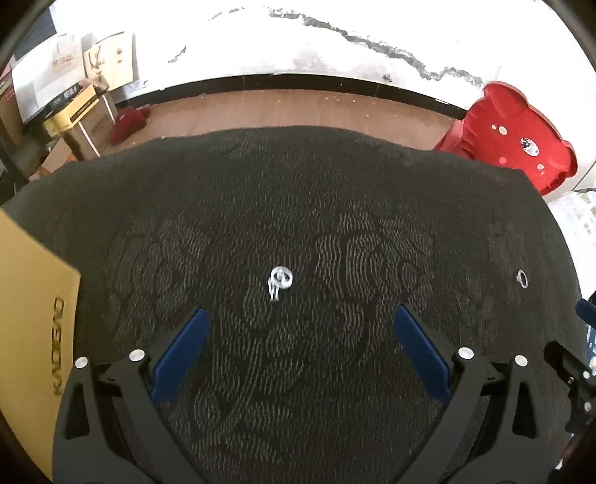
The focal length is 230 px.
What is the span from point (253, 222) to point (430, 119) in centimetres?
150.9

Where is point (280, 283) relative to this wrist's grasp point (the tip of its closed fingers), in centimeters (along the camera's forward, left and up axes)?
(0.5, 1.1, 1.0)

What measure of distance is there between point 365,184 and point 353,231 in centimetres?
4.9

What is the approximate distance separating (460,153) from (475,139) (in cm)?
8.0

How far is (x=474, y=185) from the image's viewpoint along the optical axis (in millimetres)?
200

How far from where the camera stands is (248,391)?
105 mm

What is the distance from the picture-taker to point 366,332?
0.409 ft

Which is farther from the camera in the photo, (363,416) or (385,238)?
(385,238)

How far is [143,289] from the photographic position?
126 millimetres

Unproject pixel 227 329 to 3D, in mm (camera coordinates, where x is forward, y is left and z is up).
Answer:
(121, 41, -51)

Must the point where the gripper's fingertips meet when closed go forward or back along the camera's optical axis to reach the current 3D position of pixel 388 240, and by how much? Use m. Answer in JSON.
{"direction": "forward", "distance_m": 0.025}

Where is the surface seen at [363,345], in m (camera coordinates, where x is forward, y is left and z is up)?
(0.121, -0.038, -0.061)

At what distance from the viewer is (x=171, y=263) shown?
0.137 meters

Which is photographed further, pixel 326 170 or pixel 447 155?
pixel 447 155

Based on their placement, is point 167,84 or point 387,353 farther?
point 167,84

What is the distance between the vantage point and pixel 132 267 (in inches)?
5.22

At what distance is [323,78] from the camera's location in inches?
41.69

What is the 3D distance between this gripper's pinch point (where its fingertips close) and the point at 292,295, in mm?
5

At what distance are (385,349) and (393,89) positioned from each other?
149.2cm

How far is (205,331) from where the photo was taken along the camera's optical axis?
0.105 metres

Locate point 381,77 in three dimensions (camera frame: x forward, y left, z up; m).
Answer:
(1.035, -0.493, 0.977)

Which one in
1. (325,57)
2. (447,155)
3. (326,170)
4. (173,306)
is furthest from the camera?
(325,57)

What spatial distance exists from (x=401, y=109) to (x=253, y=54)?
0.922 meters

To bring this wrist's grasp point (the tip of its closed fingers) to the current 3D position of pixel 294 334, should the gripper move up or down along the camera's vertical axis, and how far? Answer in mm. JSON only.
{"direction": "down", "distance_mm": 18}

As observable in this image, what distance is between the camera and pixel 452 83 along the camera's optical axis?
979 mm

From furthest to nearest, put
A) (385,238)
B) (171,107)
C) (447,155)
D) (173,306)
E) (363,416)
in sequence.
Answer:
(171,107)
(447,155)
(385,238)
(173,306)
(363,416)

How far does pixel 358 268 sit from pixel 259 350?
3.11 inches
